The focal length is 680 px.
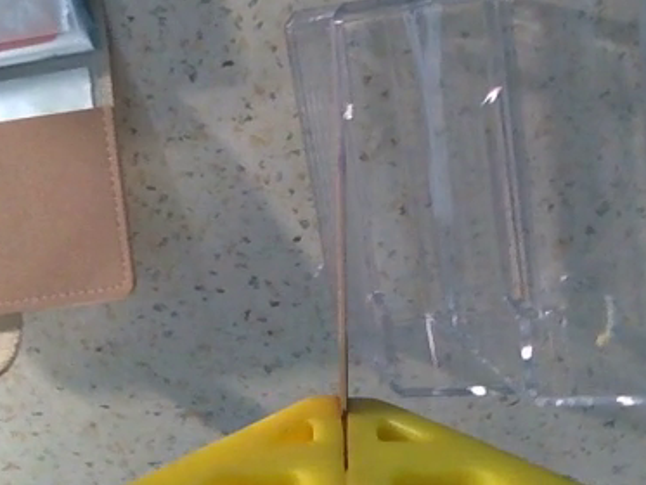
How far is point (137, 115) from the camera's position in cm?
21.3

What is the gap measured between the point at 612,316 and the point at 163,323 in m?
0.15

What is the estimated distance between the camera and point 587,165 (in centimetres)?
20.7

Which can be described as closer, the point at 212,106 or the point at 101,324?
the point at 212,106

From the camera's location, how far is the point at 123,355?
0.24 m

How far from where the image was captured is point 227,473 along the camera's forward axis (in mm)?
73

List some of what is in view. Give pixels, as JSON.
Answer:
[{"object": "card", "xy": [345, 329]}]

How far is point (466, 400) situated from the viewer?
0.23 m

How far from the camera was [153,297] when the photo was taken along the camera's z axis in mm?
233

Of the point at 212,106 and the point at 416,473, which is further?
the point at 212,106

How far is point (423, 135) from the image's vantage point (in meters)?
0.21

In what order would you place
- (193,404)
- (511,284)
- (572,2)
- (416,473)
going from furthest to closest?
(193,404) > (511,284) > (572,2) > (416,473)

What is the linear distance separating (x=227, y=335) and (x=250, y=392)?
0.88 inches

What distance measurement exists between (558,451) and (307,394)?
8.9 cm

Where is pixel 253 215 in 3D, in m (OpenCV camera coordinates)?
(-0.022, -0.009, 0.221)

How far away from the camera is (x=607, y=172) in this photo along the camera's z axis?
0.21 meters

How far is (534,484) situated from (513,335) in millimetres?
162

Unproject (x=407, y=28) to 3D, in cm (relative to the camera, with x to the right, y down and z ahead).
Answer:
(2.5, -6.4, 19.8)
